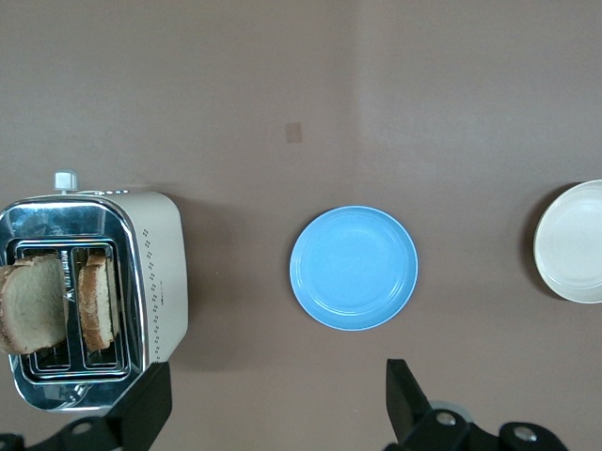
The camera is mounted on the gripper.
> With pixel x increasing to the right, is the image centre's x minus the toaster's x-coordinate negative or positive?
Positive.
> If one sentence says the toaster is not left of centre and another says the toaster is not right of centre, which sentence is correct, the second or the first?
The second.
